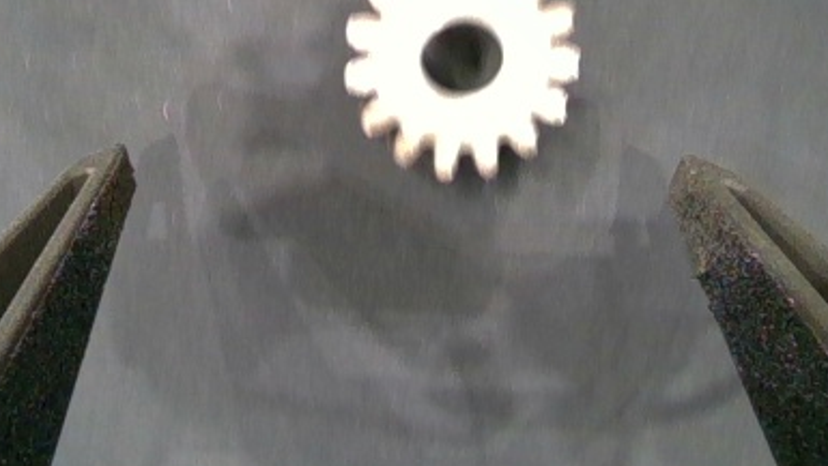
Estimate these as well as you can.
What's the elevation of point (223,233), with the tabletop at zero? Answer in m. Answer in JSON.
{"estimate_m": 0.000}
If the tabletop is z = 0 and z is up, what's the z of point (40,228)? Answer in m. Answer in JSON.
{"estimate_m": 0.049}
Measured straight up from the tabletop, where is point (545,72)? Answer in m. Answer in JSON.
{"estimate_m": 0.015}
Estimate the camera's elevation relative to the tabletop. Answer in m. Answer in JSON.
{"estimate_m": 0.147}
